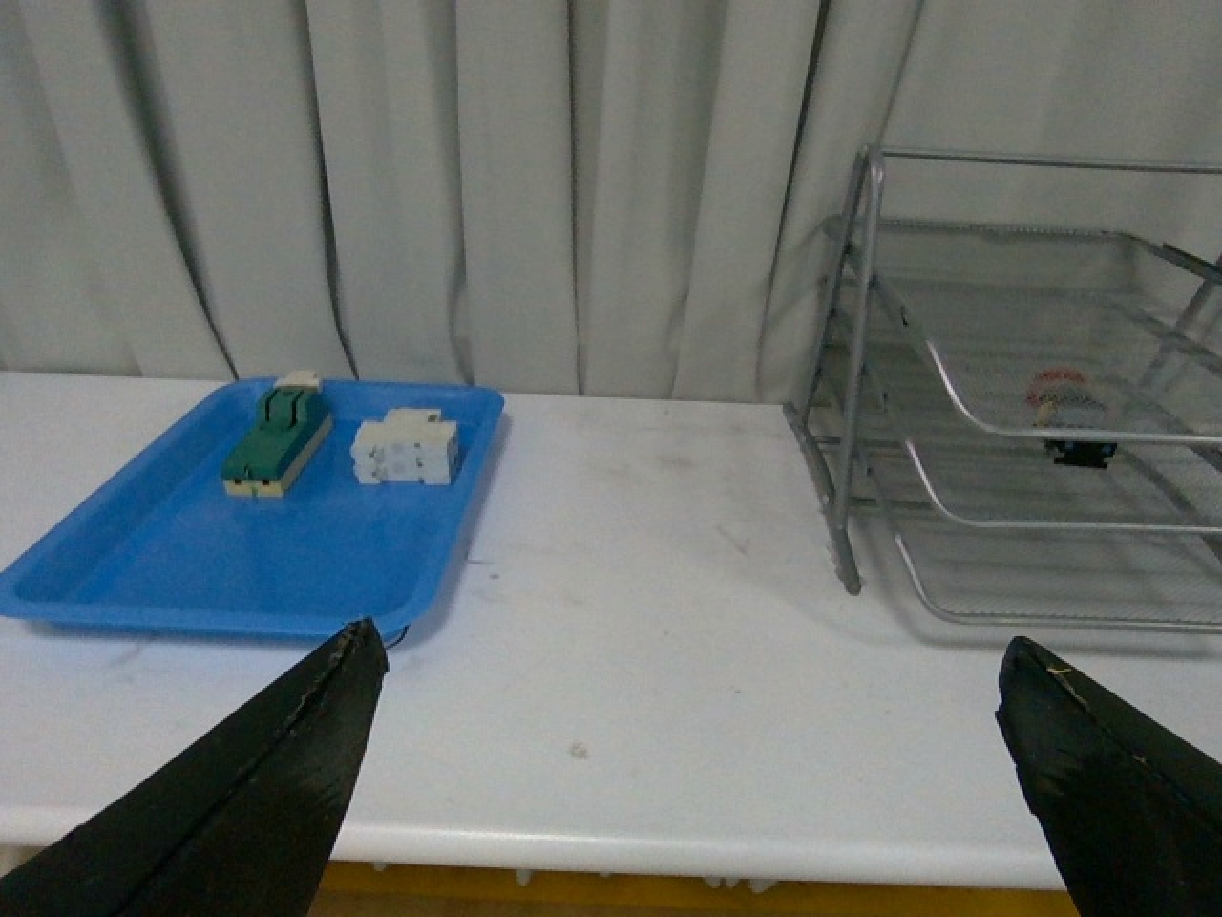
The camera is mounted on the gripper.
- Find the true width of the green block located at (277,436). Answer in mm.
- 56 millimetres
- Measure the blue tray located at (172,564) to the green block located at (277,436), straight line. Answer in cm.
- 13.2 centimetres
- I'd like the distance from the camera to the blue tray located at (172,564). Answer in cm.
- 51.5 centimetres
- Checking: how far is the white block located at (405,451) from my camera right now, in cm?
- 58.9 centimetres
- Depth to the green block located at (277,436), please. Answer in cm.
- 60.5 centimetres
